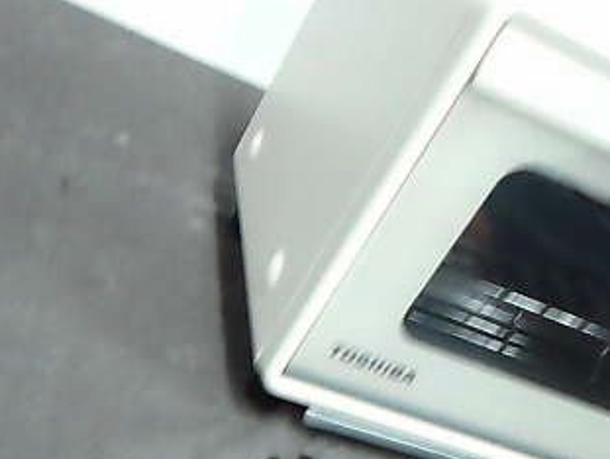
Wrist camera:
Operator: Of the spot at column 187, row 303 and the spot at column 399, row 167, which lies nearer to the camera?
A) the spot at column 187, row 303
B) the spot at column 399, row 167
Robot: B)
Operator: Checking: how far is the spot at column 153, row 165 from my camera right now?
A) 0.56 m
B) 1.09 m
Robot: A)
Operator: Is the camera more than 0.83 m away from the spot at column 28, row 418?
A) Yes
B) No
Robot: B)
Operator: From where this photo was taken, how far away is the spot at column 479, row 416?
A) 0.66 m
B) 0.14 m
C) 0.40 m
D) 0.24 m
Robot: C)
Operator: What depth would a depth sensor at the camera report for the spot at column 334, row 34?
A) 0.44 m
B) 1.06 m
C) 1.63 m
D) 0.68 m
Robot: A)
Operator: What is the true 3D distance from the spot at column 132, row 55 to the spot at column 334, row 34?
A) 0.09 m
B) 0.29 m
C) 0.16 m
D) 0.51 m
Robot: B)
